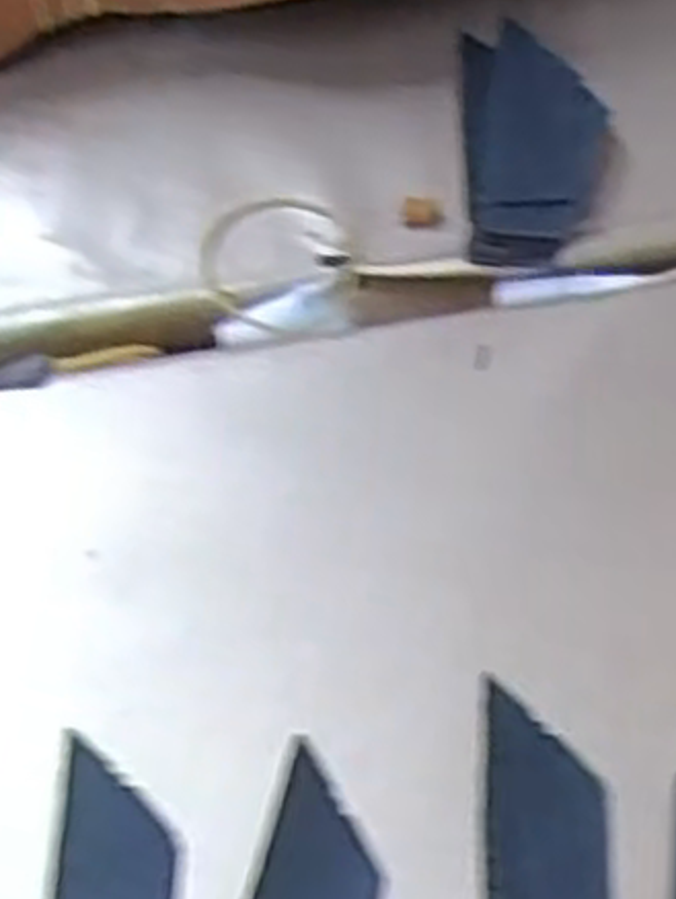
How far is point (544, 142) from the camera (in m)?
0.385
